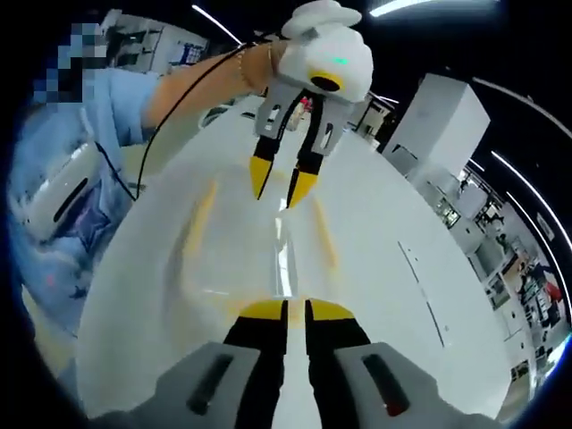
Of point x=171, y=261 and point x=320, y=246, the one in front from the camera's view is point x=171, y=261.
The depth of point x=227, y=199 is 309mm.
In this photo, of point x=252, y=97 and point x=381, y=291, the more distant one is point x=252, y=97.
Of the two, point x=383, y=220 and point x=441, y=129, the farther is point x=441, y=129.
